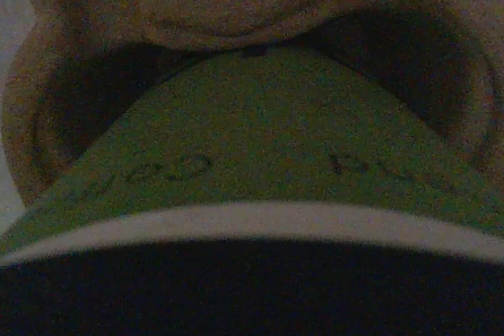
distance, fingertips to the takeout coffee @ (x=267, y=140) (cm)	4.7
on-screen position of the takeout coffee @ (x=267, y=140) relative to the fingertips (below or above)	above
